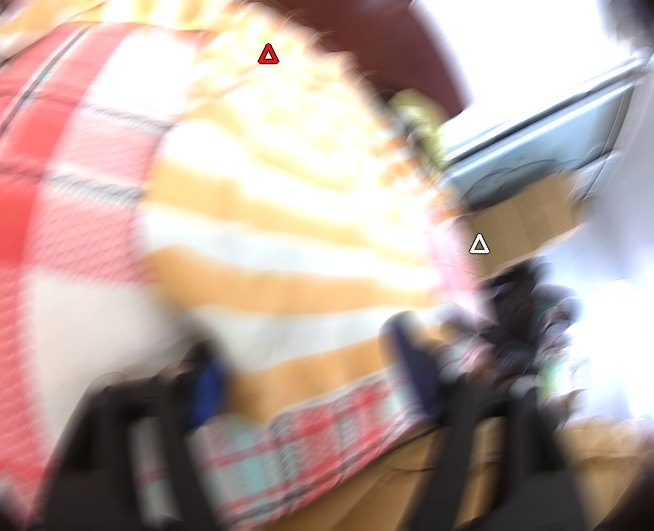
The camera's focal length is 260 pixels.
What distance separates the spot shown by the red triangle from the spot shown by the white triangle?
roughly 1396 millimeters
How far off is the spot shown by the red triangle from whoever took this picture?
About 216 millimeters from the camera.
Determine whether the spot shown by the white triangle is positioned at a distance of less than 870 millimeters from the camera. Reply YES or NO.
NO.
